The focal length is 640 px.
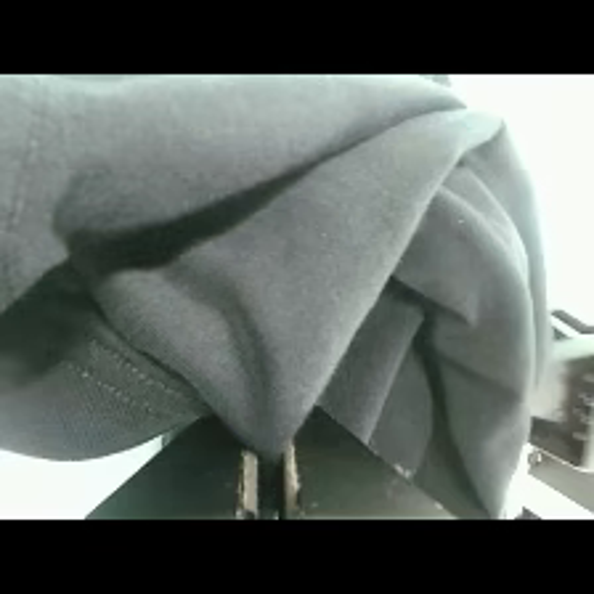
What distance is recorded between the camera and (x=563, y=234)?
0.561 metres

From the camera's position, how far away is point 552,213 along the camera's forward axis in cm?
53.0

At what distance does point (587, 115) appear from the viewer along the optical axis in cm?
54.3

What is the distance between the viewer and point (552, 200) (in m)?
0.523

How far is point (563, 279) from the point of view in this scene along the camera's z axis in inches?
23.08

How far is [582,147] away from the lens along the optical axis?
0.551 meters

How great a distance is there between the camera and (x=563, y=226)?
1.828ft

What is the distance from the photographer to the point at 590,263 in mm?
637
